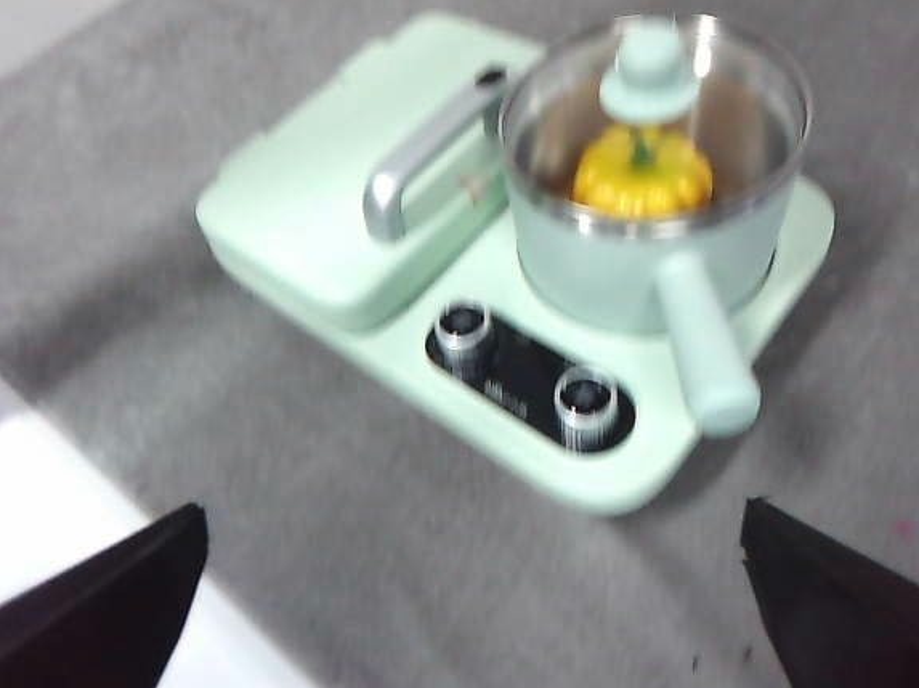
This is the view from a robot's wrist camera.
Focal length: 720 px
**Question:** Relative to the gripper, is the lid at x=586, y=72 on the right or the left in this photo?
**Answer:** right

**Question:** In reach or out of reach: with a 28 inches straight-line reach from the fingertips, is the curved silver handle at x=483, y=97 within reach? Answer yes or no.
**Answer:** yes

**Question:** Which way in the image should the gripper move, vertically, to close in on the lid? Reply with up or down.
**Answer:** up

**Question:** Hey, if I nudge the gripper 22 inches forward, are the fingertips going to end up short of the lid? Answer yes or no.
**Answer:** no

